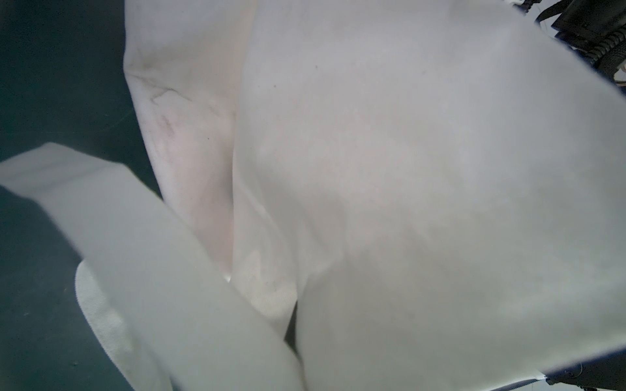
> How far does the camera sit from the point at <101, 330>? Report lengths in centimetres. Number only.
18
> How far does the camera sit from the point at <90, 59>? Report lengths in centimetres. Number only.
15
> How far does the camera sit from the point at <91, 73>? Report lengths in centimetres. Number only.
15
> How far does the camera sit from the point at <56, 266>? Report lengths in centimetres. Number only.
16
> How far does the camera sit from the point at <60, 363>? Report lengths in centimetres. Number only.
17
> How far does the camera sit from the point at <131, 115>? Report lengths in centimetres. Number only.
17
